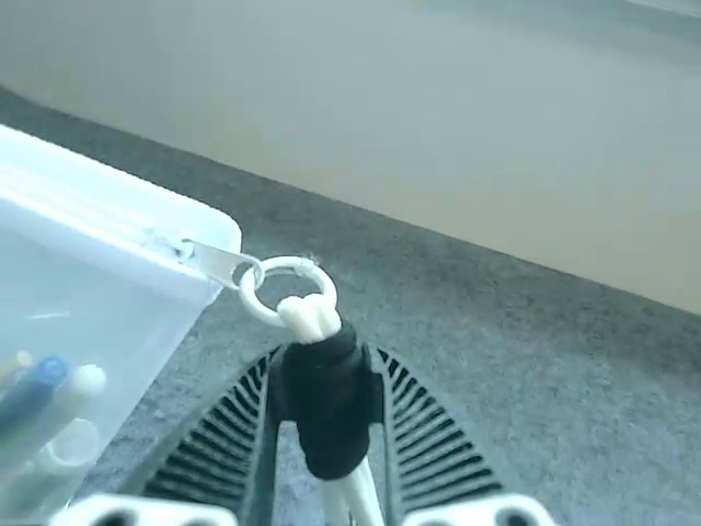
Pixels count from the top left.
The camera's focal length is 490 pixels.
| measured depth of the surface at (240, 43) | 18 inches. |
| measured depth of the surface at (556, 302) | 18 inches. |
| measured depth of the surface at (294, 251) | 18 inches. |
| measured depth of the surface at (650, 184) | 17 inches. |
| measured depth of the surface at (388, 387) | 4 inches. |
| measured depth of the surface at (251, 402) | 4 inches. |
